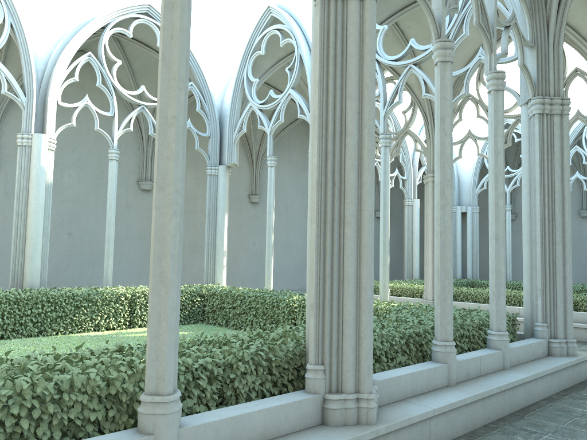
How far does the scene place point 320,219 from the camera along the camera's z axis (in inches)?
162

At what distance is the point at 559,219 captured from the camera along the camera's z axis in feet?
23.9

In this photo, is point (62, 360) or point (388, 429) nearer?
point (62, 360)

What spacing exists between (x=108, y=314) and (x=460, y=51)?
10588 millimetres

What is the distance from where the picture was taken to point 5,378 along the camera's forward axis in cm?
305

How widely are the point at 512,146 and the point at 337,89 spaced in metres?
22.6

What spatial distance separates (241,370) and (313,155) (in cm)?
183

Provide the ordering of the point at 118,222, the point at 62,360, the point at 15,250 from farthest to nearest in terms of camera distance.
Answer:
1. the point at 118,222
2. the point at 15,250
3. the point at 62,360

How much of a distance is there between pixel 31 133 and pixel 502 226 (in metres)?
9.17

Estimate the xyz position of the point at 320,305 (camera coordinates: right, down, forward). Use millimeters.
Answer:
(217, 678, 4047)

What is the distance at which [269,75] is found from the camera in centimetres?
1371

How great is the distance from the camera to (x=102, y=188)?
51.8ft

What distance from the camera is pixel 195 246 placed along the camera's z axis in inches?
709

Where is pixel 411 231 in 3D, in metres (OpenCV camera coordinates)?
(4.61, 0.46, 19.79)

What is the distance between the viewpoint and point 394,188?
86.8 ft

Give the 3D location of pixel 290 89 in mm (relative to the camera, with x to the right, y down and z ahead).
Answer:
(-59, -2999, 11691)

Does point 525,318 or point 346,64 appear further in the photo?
point 525,318

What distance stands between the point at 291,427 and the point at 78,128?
13973 millimetres

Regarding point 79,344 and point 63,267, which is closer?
point 79,344

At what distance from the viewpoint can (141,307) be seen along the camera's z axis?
1098cm

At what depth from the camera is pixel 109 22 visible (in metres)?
11.8

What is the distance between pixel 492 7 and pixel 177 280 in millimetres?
5722

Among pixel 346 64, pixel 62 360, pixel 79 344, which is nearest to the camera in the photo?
pixel 62 360
